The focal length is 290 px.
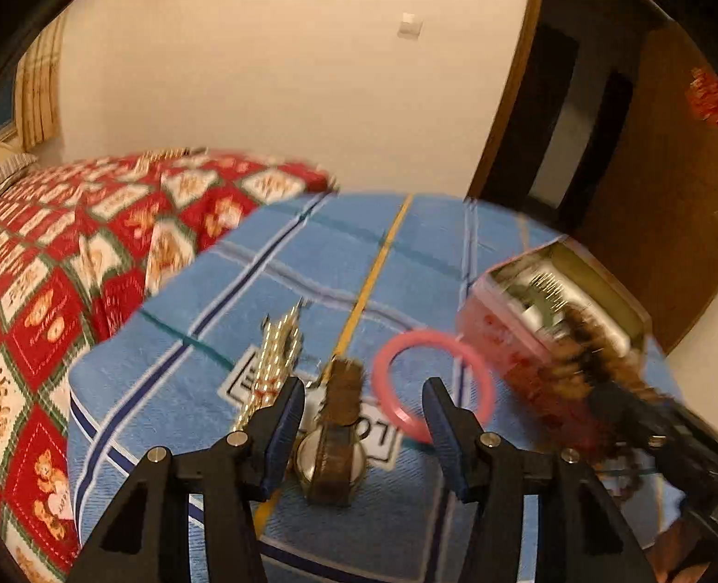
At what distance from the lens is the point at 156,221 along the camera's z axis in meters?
0.218

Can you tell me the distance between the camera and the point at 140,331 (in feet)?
0.416

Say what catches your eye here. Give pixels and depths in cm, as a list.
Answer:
- watch (334,450): 9.9 cm

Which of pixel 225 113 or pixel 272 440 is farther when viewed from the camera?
pixel 225 113

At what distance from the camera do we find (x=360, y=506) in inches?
3.94

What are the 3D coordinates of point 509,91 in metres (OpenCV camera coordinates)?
(0.631, -0.865, 0.862)

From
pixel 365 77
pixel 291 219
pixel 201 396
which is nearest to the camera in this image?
pixel 201 396

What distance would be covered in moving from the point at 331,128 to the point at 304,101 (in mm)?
183

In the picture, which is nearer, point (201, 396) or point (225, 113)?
point (201, 396)

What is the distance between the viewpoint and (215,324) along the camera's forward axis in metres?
0.151

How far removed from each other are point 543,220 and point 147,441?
345.3 centimetres

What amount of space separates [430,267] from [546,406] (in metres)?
0.146

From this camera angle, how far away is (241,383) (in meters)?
0.133

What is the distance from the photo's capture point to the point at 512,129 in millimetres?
2158

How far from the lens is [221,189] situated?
30.1cm

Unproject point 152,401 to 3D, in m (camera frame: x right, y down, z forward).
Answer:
(-0.100, 0.051, 0.102)

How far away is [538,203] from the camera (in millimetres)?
2601

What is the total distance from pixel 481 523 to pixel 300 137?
4.620 feet
